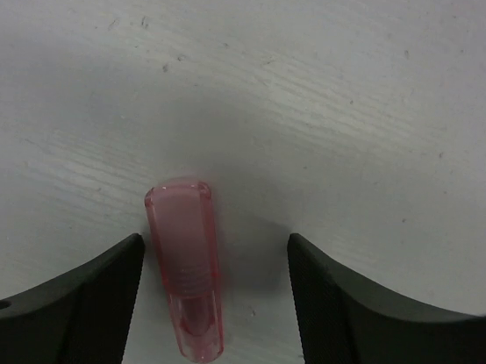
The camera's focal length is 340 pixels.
the pink highlighter at (x=185, y=271) side relative to gripper (left/right) - left
